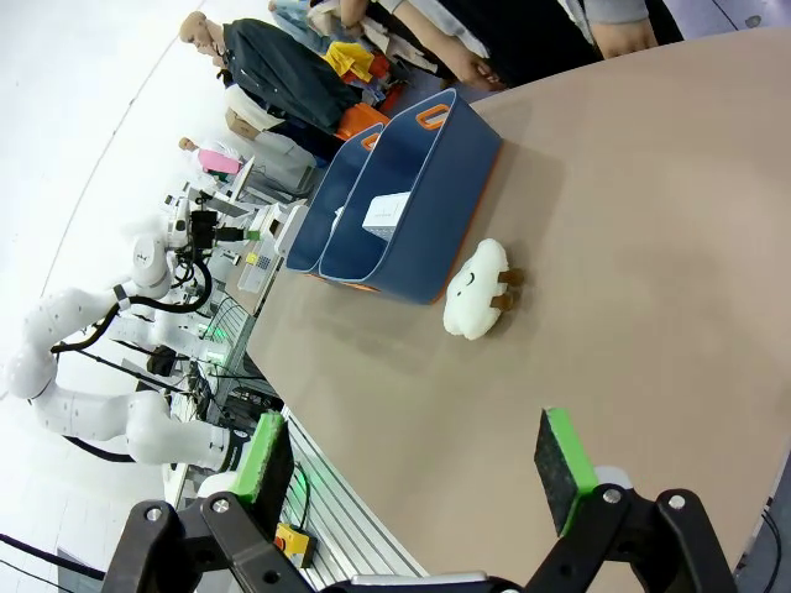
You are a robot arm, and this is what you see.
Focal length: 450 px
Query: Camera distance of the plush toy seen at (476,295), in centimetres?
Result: around 41.8cm
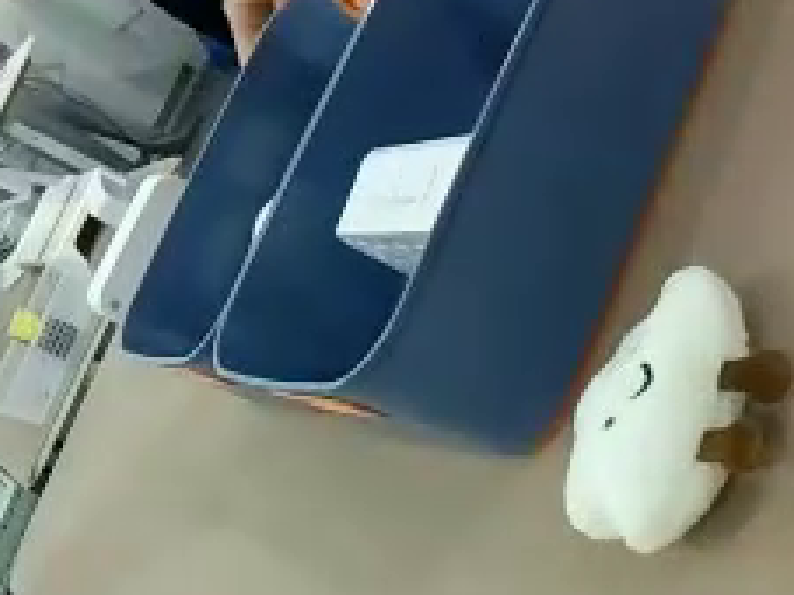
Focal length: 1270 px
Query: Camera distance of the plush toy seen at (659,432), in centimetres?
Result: around 41.8cm
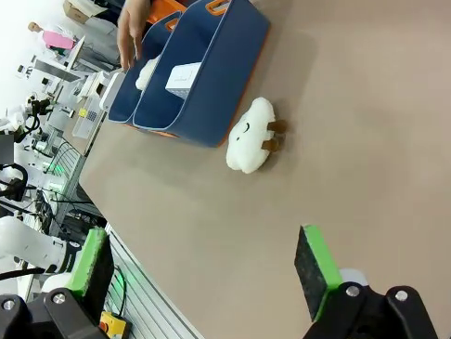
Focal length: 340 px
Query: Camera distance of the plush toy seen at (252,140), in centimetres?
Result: around 41.6cm
